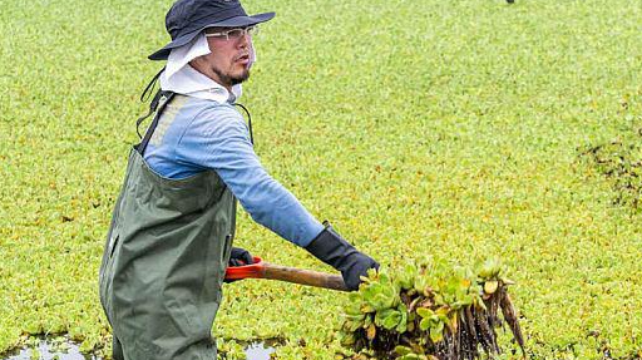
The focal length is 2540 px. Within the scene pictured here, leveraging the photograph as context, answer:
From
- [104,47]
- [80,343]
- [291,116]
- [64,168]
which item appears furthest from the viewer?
[104,47]

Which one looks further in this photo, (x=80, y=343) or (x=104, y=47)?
(x=104, y=47)

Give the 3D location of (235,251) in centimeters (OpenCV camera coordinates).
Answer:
(-38, 31, 1117)

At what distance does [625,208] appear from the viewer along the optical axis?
22447 millimetres

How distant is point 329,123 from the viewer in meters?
29.5

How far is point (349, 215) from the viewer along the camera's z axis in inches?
885

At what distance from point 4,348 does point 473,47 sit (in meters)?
21.3

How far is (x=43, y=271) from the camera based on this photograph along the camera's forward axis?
19490mm

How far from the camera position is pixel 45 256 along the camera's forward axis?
20.1m

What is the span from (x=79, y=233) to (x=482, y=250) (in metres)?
3.49

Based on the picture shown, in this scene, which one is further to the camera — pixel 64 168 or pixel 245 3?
pixel 245 3

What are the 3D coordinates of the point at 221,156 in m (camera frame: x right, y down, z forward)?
(-0.37, -0.09, 9.39)

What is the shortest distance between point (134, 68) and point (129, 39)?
3.57m

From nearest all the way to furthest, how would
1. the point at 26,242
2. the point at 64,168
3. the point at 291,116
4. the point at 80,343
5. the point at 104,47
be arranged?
the point at 80,343
the point at 26,242
the point at 64,168
the point at 291,116
the point at 104,47

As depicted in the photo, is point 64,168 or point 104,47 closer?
point 64,168

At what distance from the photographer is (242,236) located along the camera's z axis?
21.4 metres

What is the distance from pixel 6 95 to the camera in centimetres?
3219

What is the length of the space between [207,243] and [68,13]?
33.6 meters

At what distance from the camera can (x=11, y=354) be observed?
1654 cm

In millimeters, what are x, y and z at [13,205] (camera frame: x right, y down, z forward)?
(-2781, 227, 23010)

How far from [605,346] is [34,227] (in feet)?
22.3

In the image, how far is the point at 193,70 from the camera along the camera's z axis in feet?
32.9

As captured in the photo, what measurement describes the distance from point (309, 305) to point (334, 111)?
13.0 meters
